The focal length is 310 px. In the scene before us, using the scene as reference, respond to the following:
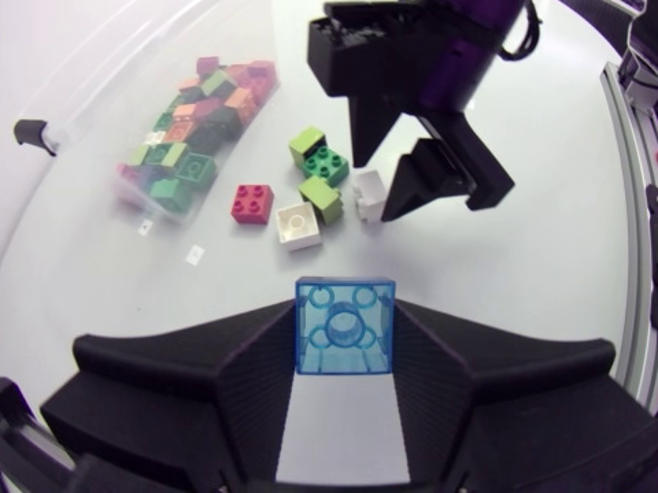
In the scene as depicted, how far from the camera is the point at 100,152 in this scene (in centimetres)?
16.2

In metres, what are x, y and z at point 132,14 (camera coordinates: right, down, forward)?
(-0.245, -0.273, 0.239)

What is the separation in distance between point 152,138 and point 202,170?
8.1 centimetres

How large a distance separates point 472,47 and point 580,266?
0.226 m

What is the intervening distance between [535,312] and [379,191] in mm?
169

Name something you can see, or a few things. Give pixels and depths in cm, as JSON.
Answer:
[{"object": "translucent blue brick", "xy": [346, 326], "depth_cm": 9.7}]

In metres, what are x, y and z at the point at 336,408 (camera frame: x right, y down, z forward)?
(0.004, 0.123, 0.213)

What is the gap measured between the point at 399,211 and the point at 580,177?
235 millimetres

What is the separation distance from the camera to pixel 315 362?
0.095 meters

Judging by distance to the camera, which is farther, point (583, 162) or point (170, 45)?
point (583, 162)

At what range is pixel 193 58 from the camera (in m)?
0.204

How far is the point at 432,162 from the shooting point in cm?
16.1

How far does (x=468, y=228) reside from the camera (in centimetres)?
25.3

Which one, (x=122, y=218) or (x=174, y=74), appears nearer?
(x=174, y=74)

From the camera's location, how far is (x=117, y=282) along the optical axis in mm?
282

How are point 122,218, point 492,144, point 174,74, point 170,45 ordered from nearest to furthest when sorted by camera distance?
point 170,45, point 174,74, point 492,144, point 122,218

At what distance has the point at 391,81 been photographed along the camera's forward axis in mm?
136

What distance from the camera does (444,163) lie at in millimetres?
160
